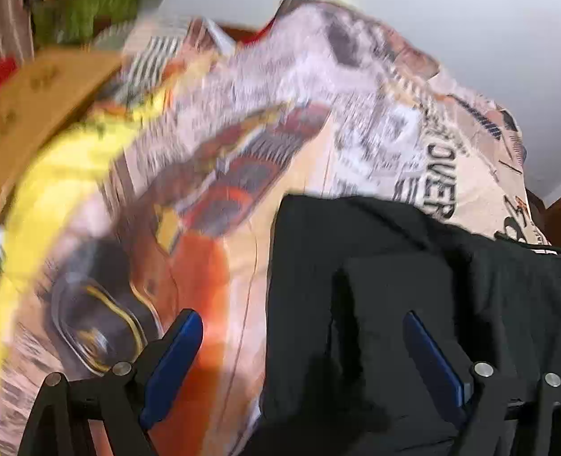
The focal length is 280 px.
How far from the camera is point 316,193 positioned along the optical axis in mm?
318

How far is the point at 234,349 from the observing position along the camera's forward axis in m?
0.206

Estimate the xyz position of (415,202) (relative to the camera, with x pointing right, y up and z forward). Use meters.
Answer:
(0.161, 0.032, 0.299)

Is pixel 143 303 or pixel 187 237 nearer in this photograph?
pixel 143 303

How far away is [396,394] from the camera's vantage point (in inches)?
6.19

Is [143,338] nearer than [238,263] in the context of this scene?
Yes

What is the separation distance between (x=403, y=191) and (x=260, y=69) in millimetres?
276

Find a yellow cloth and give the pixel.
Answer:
(60,178)

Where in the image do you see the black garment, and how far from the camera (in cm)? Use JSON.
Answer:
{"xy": [436, 290], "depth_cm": 21.3}

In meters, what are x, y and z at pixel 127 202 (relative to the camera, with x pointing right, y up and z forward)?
(-0.145, 0.025, 0.229)

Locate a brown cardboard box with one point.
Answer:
(20, 107)

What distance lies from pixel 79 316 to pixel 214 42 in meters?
0.750

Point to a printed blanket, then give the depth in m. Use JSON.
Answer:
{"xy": [284, 129], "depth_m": 0.355}

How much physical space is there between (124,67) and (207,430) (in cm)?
76.6

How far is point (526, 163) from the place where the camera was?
4.289ft

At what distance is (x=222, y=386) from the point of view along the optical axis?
0.630 ft

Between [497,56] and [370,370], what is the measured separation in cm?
158.8

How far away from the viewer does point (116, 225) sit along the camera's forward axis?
0.677 feet

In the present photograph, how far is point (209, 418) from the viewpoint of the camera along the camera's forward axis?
0.583 ft

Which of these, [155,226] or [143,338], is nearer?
[143,338]

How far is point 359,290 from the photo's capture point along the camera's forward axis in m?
0.216
